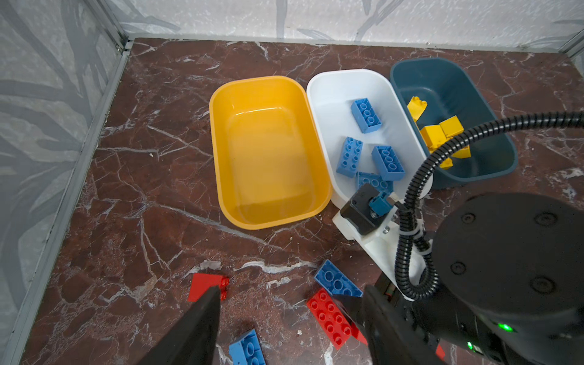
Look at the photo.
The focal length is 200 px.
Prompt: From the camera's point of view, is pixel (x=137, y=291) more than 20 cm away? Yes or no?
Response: Yes.

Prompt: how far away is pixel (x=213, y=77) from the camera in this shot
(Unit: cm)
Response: Estimated at 44.2 cm.

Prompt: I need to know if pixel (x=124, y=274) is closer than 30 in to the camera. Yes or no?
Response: Yes.

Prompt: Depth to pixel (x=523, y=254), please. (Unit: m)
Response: That's 0.085 m.

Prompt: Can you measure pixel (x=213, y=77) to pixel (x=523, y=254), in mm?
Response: Around 504 mm, point to point.

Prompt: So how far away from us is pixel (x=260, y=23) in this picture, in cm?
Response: Pixel (x=260, y=23) sits about 49.8 cm away.

